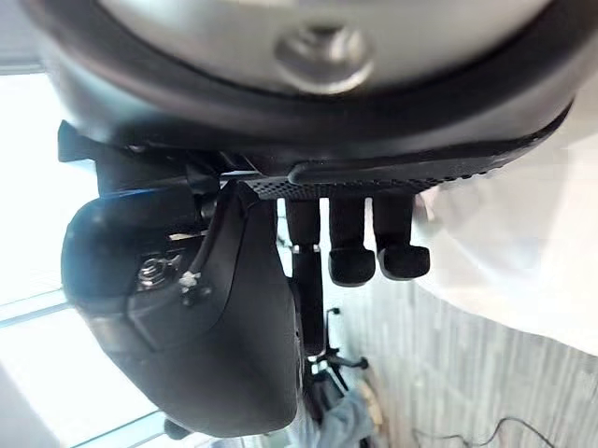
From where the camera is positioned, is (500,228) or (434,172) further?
(500,228)

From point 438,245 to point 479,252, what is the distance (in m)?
0.02

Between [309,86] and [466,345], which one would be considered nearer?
[309,86]

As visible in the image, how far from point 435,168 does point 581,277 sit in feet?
0.30

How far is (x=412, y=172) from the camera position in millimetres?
63

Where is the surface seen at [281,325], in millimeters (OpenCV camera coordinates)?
(-6, 25, 73)

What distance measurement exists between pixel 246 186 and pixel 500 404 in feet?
3.93

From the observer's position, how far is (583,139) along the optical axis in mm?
89

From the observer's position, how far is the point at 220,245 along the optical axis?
0.05 m

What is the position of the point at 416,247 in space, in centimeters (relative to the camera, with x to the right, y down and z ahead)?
(5.3, 0.9, 13.3)

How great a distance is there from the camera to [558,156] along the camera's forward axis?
9.7 centimetres

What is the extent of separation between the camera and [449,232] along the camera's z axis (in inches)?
5.29

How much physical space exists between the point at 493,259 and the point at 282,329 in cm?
10.2

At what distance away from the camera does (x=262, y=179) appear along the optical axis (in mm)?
81

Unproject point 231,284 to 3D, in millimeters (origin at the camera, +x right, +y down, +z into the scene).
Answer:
(-14, 11, 56)

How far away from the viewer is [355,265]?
132 millimetres

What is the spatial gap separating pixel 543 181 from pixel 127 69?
13.0cm

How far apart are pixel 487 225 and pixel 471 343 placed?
3.318 ft

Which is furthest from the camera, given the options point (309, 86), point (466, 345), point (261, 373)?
point (466, 345)

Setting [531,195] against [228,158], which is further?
[531,195]

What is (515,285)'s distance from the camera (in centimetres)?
11.9

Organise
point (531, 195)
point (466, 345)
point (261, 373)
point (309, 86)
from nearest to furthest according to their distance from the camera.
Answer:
point (309, 86), point (261, 373), point (531, 195), point (466, 345)

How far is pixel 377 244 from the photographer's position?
0.14 m
